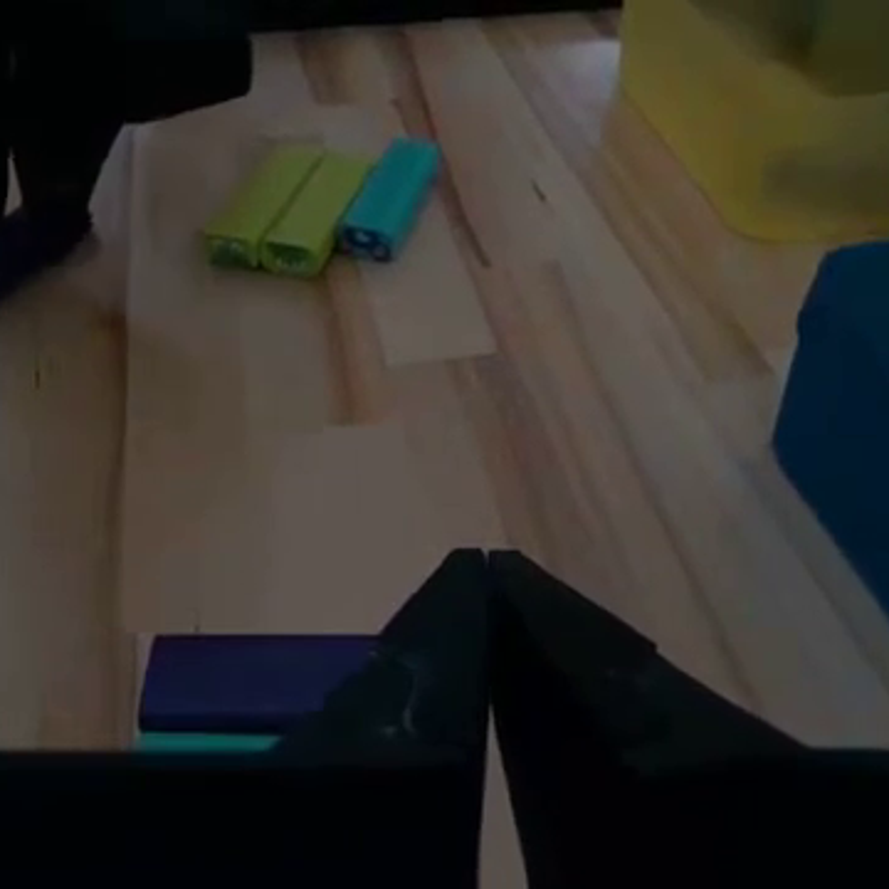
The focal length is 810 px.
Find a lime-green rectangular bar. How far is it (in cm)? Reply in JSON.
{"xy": [240, 225], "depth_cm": 32.4}
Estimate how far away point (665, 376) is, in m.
0.291
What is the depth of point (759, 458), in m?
0.266
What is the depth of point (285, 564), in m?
0.236
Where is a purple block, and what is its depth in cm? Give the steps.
Position in the image: (230, 682)
Opposite edges: (258, 635), (258, 732)
Span in pixels = 732 - 635 = 97 px
Real span ≈ 2.4 cm
Depth = focal length * real span / span in pixels = 810 * 2.4 / 97 = 20.0 cm
